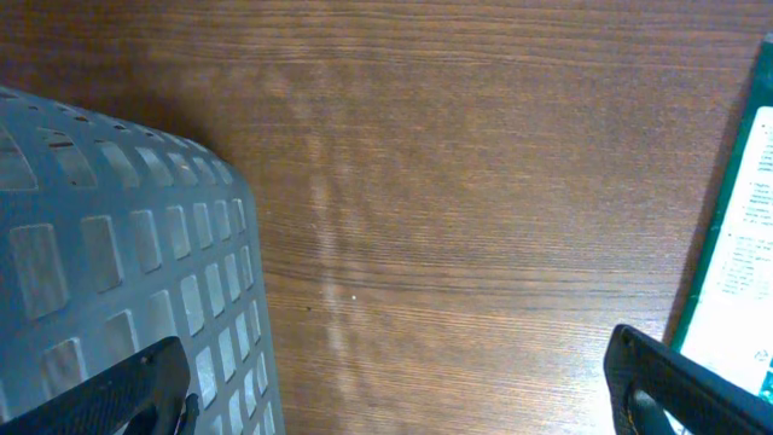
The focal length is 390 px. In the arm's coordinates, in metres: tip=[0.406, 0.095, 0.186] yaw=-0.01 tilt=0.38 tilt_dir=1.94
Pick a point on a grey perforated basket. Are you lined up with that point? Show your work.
Grey perforated basket: at (129, 248)
Going straight down, the gripper lands at: (424, 236)
Gap right in the image ≈ -0.106 m
Gap up in the image ≈ 0.015 m (measured in the arm's xy plane; from this camera angle, the point appears below the landing spot)
Image right, in the arm's axes = (cos(yaw), sin(yaw)) = (cos(-0.01), sin(-0.01)) = (1.000, -0.010)
Image up, in the arm's axes = (-sin(yaw), cos(yaw)) = (0.010, 1.000)
Move = gap right * image right + gap up * image up = -0.106 * (1.000, -0.010) + 0.015 * (0.010, 1.000) = (-0.106, 0.016) m
New position = tip + move = (0.406, 0.095) + (-0.106, 0.016) = (0.300, 0.111) m
Distance to move = sqrt((-0.106)^2 + 0.016^2) = 0.107 m
Lined up (within 0.02 m)? 0.107 >= 0.02, so no
